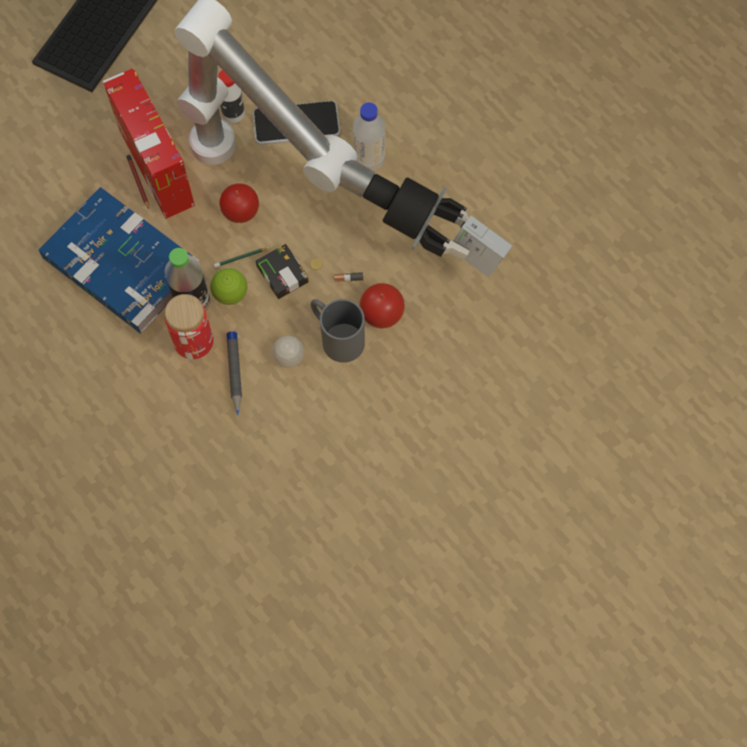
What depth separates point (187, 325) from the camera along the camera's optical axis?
2226 mm

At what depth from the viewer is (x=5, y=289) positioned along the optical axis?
2394 millimetres

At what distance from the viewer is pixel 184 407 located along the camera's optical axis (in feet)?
7.590

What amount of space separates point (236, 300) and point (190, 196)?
215mm

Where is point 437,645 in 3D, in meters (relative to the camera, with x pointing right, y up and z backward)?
(0.100, -0.426, -2.167)

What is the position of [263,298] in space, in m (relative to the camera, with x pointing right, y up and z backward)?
(-0.190, 0.130, -2.385)

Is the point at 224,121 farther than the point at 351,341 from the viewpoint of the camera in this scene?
Yes

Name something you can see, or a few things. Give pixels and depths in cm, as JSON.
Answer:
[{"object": "box", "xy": [281, 271], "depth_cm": 237.5}, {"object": "bottle", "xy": [186, 276], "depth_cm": 224.3}]

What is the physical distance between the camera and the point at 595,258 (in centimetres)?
240.9

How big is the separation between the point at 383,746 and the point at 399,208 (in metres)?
0.835

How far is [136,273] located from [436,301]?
518 mm

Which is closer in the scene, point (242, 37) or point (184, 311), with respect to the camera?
point (184, 311)

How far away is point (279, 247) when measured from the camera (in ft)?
7.845

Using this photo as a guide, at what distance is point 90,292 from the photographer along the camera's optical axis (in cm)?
236.8

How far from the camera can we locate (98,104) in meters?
2.528

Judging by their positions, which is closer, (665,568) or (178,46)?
(665,568)

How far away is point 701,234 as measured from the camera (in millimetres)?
2425

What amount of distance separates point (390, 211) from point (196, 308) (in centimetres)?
35.2
